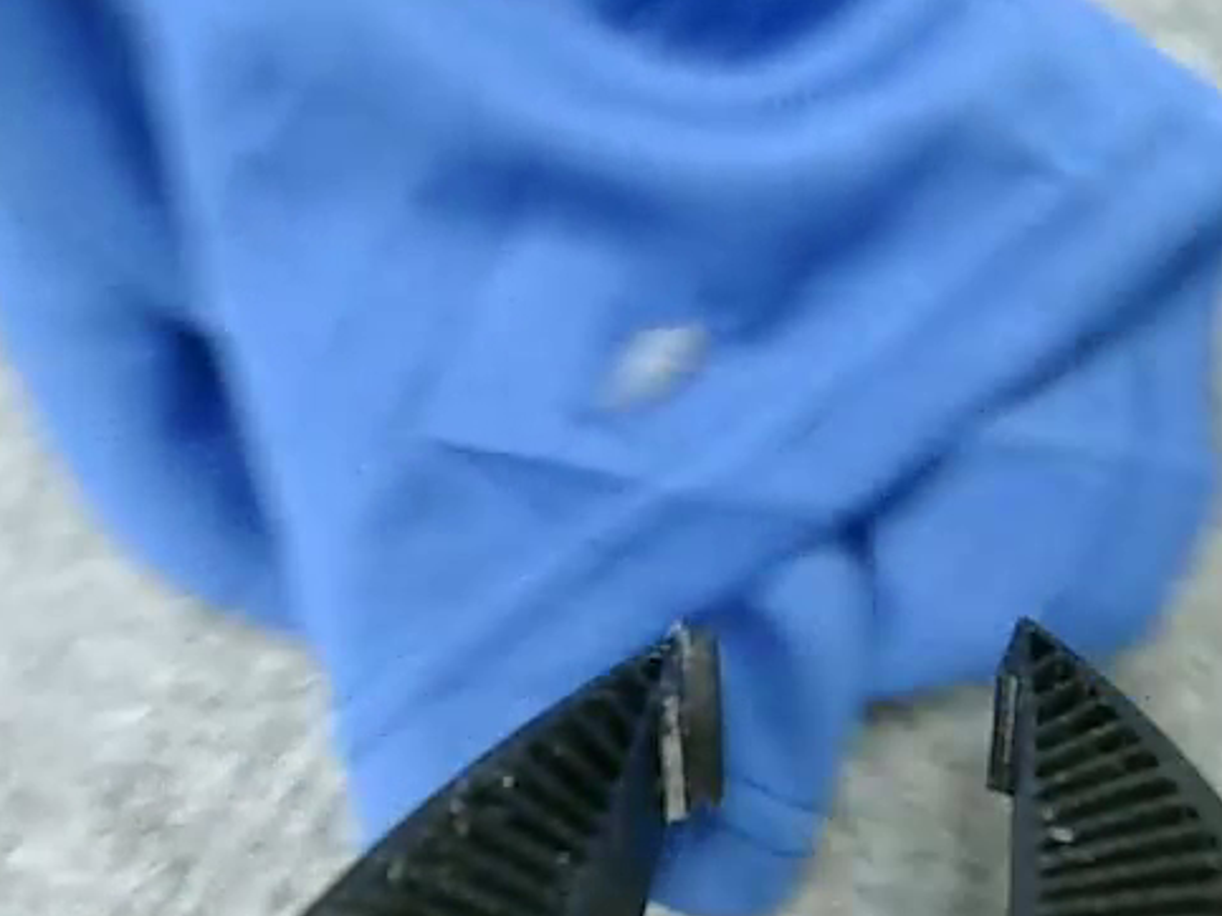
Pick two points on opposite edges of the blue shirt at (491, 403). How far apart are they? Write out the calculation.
Actual size ~ 12.9 cm
Edge pixels: (36, 403), (1213, 403)
Size in pixels = 1213 - 36 = 1177 px
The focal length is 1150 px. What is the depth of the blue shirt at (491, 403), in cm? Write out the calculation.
Distance from the camera = focal length * actual size / size in pixels = 1150 * 12.9 / 1177 = 12.6 cm
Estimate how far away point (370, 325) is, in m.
0.114
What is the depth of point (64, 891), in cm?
13.6
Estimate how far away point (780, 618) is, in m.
0.126
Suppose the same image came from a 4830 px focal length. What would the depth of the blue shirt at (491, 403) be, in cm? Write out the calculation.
Distance from the camera = focal length * actual size / size in pixels = 4830 * 12.9 / 1177 = 52.9 cm
